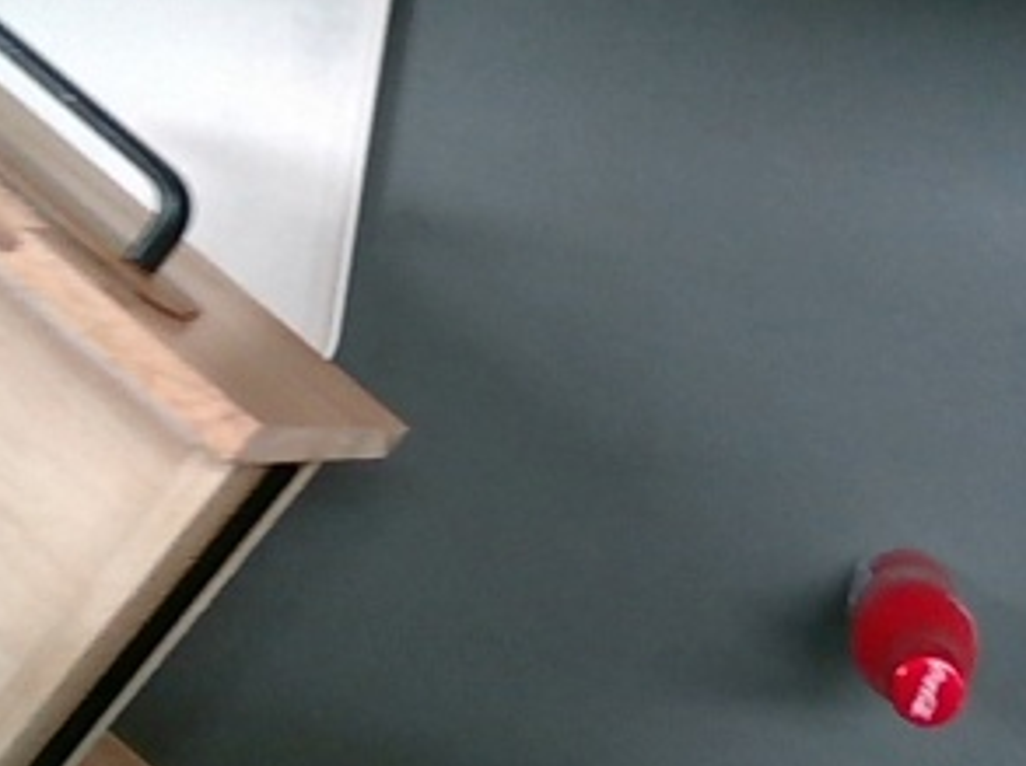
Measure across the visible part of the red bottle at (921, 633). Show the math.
Physical span ≈ 5.2 cm
Endpoints: (857, 666), (967, 611)
Span in pixels = √((967 - 857)² + (666 - 611)²) = 123 px
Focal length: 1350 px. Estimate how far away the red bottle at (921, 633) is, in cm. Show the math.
Depth = focal length × physical span / span in pixels = 1350 × 5.2 / 123 = 57.1 cm
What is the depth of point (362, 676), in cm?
69.3
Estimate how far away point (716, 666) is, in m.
0.680
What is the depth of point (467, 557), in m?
0.688
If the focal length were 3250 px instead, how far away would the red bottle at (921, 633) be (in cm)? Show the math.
Depth = focal length × physical span / span in pixels = 3250 × 5.2 / 123 = 137.4 cm
